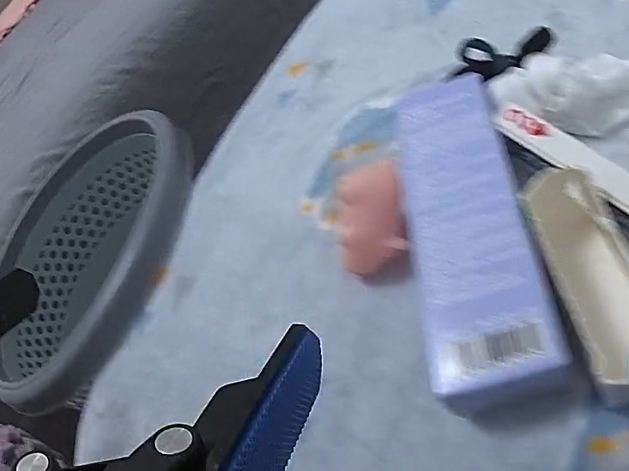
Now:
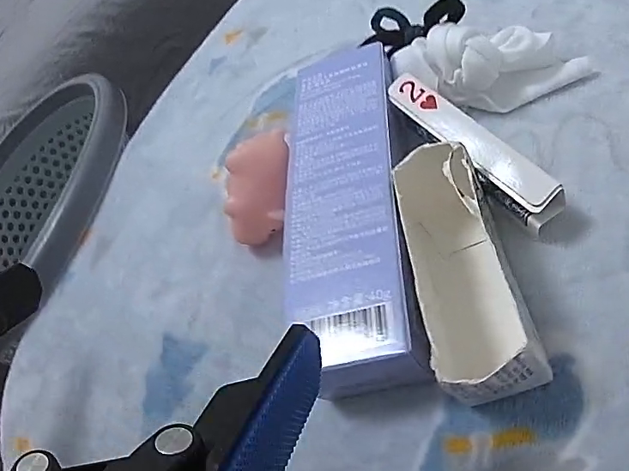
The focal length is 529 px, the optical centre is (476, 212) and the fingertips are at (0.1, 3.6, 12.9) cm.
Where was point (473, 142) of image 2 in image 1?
[586, 165]
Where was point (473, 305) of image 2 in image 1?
[602, 316]
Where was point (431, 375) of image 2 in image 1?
[583, 384]
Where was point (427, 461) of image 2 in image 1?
[573, 465]
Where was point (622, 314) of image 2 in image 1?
out of view
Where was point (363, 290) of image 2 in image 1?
[512, 309]
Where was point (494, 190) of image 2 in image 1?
[612, 209]
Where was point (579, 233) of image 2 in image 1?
out of view
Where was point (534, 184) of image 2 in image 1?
out of view
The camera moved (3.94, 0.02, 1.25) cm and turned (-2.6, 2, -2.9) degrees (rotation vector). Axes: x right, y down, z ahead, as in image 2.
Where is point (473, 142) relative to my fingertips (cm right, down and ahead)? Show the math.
Match in image 1: (586, 165)
Lens distortion: small
Without the rotation = (586, 165) rotated by (2.6, -2, 2.9) degrees = (570, 146)
Parallax in x = 570 - 473 = 97 px
Pixels from centre = 570 - 476 = 94 px
Depth = (focal length * move right - pixels from centre * move ahead) / parallax = (529 * 3.94 - 94 * 1.25) / 97 = (2084.26 - 117.5) / 97 = 1966.76 / 97 = 20.3 cm
Right of the camera = (x - centre x) * depth / focal length = (473 - 476) * 20.3 / 529 = -0.1 cm
Down from the camera = (y - centre y) * depth / focal length = (142 - 212) * 20.3 / 529 = -2.7 cm
Offset = (right, down, depth) - fingertips = (-0.1, -2.7, 20.3) - (0.1, 3.6, 12.9) = (-0.2, -6.3, 7.4) cm
Between the fingers? no
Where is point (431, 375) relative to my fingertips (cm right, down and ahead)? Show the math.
Match in image 1: (583, 384)
Lens distortion: small
Without the rotation = (583, 384) rotated by (2.6, -2, 2.9) degrees = (555, 361)
Parallax in x = 555 - 431 = 124 px
Pixels from centre = 555 - 476 = 79 px
Depth = (focal length * move right - pixels from centre * move ahead) / parallax = (529 * 3.94 - 79 * 1.25) / 124 = (2084.26 - 98.75) / 124 = 1985.51 / 124 = 16.0 cm
Right of the camera: about -1.4 cm
Down from the camera: about 5.1 cm
Offset = (right, down, depth) - fingertips = (-1.4, 5.1, 16.0) - (0.1, 3.6, 12.9) = (-1.5, 1.5, 3.1) cm
Between the fingers? no
